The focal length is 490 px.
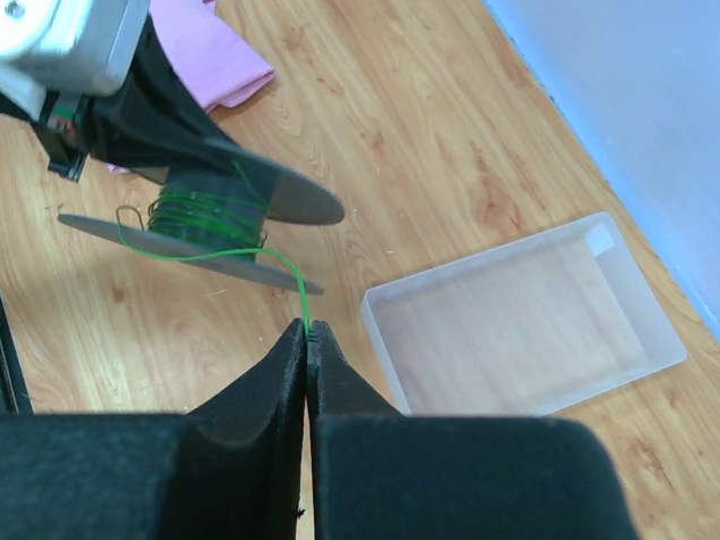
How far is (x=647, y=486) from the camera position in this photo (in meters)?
0.520

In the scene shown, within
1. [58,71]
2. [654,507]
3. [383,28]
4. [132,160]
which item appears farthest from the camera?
[383,28]

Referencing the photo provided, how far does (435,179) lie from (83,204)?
0.416 m

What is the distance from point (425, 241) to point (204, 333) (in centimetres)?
27.1

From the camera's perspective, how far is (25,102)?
0.178 meters

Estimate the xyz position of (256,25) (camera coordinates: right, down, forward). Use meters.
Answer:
(-0.139, -0.329, 0.647)

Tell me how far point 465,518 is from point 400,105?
25.39 inches

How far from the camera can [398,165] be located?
1.984ft

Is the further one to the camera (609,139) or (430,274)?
(609,139)

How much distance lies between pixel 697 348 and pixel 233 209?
543 millimetres

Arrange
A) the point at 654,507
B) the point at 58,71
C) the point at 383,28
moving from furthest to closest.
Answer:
the point at 383,28 > the point at 654,507 > the point at 58,71

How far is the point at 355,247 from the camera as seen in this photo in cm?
56.5

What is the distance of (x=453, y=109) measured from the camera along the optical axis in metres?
0.639

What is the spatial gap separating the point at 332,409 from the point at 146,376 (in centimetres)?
47.6

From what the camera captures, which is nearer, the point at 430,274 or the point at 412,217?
the point at 430,274

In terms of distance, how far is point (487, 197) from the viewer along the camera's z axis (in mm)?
605

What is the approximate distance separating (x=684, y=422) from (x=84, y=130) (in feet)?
2.041

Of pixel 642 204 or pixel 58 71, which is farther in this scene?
pixel 642 204

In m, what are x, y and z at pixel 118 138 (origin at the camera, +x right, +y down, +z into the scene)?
(-0.130, -0.071, 0.254)

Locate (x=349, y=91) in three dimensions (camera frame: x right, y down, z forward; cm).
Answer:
(-1.4, -23.1, 63.0)

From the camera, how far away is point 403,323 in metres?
0.544

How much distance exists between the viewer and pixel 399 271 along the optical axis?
0.562 meters

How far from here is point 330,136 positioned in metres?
0.606
